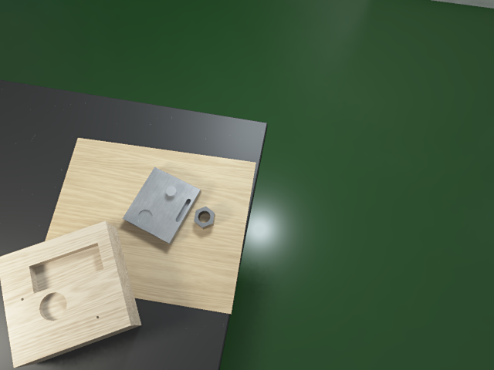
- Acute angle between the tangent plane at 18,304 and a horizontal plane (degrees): 1°
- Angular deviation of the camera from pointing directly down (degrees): 19°
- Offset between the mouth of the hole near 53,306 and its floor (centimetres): 1 cm
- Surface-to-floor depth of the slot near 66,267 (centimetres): 2 cm
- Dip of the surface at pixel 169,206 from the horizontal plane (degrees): 0°
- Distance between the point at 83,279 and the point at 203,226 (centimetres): 24 cm
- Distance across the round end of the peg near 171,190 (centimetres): 2 cm
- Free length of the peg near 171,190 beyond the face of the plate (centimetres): 1 cm
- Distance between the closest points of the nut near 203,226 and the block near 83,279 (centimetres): 16 cm
